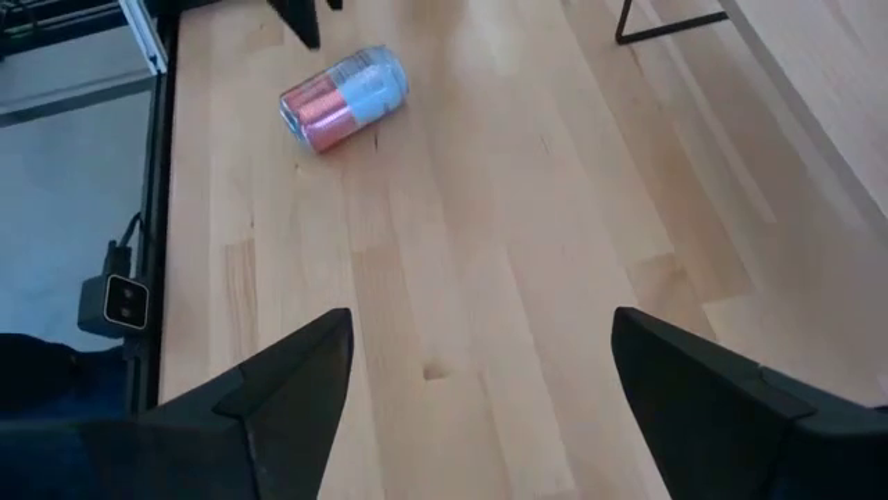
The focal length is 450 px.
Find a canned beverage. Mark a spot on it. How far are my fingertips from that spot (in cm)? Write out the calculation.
Where the fingertips would meet: at (486, 325), depth ≈ 10.9 cm
Canned beverage: at (355, 90), depth ≈ 43.6 cm
Forward = object depth - fingertip depth = 43.6 - 10.9 = 32.7 cm
Right of the fingertips ≈ -9.4 cm
Down from the fingertips ≈ -17.1 cm
Distance = √(forward² + right² + down²) = √(32.7² + (-9.4)² + (-17.1)²) = 38.1 cm
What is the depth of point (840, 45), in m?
0.28
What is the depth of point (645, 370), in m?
0.09
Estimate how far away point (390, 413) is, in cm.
36.4
